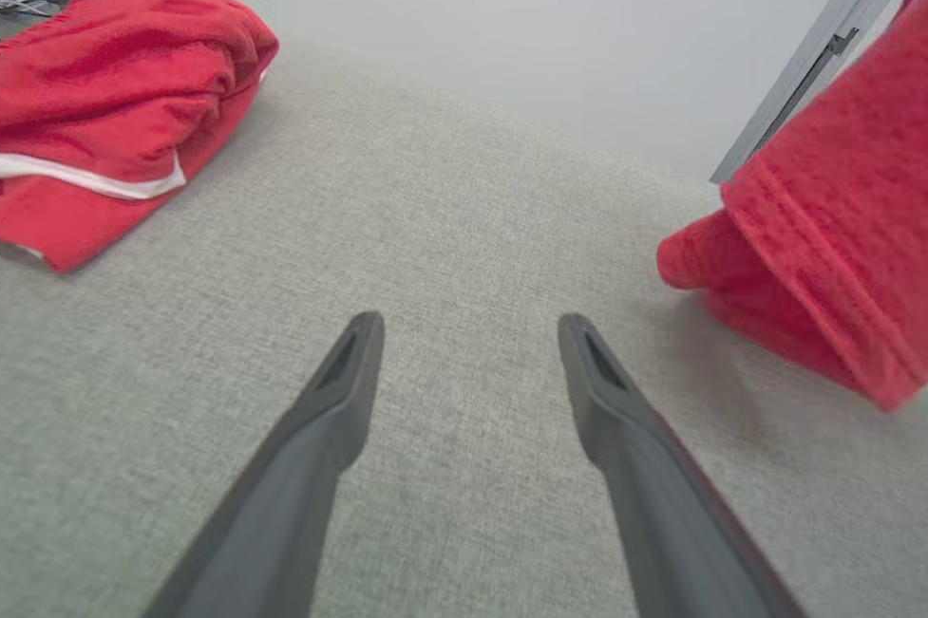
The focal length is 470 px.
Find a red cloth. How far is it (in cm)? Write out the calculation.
Location: (890, 257)
Edge pixels: (876, 42), (876, 402)
Size in the image = 402 - 42 = 360 px
Actual size ≈ 11.5 cm
Distance = focal length × actual size / size in the image = 470 × 11.5 / 360 = 15.0 cm
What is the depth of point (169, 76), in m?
0.188
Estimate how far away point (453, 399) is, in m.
0.169
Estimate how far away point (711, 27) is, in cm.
58.6
